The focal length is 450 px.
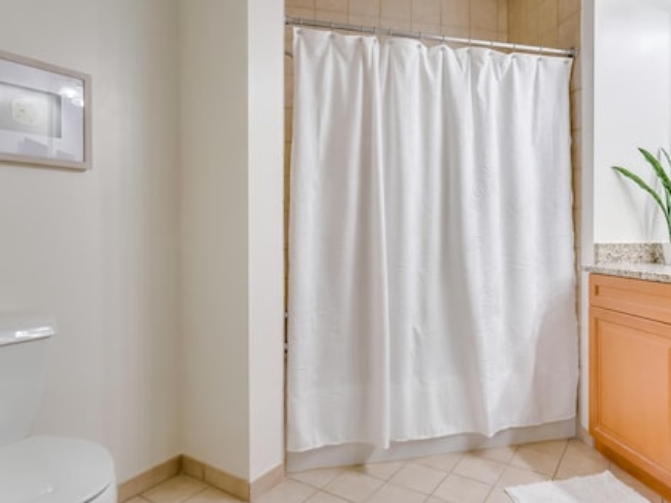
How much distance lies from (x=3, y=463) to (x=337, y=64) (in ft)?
5.52

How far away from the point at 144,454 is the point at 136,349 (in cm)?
41

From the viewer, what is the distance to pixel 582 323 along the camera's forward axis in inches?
81.8

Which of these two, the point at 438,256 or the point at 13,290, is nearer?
the point at 13,290

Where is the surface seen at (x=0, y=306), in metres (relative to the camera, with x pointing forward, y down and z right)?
(1.47, 0.16, -1.01)

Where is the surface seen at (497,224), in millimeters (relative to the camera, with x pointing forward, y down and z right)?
(1975, -124, 736)

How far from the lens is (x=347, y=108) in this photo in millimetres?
1854

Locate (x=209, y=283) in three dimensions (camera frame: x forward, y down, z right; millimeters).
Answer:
(1837, 122, -494)

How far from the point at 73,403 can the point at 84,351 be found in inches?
7.0

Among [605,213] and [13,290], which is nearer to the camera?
[13,290]

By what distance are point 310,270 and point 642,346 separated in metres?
1.34

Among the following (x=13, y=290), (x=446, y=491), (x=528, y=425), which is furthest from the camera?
(x=528, y=425)

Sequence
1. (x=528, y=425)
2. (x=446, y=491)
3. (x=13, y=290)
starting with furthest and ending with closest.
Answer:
(x=528, y=425) > (x=446, y=491) > (x=13, y=290)

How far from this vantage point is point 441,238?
6.49 feet

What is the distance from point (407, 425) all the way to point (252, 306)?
86 cm

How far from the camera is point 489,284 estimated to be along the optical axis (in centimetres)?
199

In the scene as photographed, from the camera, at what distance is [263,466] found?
1.80 metres

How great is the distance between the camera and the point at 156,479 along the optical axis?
6.18 feet

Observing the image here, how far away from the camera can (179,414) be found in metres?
1.96

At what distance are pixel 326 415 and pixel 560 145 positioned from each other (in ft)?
5.34

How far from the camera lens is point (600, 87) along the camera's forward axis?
1.97m

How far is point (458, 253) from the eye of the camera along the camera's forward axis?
6.44ft
